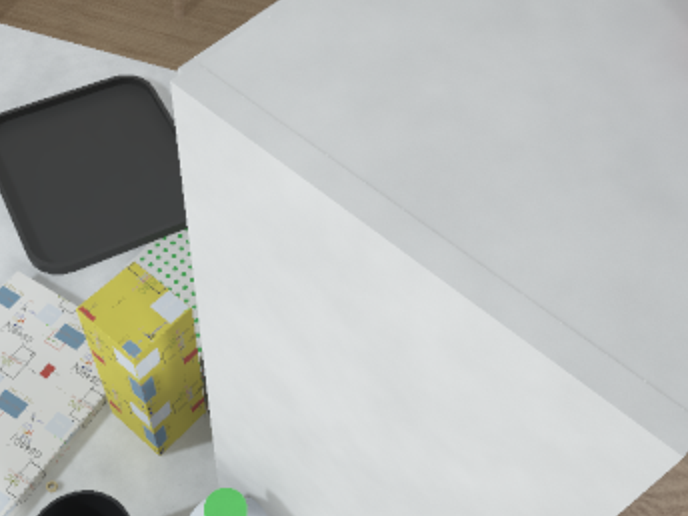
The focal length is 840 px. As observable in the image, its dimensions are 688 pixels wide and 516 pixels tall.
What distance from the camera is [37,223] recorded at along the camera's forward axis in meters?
0.940

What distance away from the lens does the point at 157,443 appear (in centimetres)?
77.2

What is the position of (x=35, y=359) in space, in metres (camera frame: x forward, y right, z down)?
(0.828, -0.312, 0.102)

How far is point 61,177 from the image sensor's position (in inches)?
38.59

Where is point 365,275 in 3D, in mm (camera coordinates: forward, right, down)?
(318, 8, 7)

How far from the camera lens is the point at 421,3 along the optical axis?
0.367 meters

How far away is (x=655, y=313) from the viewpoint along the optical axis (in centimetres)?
28.5

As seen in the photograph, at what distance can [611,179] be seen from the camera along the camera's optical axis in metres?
0.318

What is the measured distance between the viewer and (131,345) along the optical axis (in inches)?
25.24

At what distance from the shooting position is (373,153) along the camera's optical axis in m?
0.316

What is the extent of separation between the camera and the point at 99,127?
103.0 cm
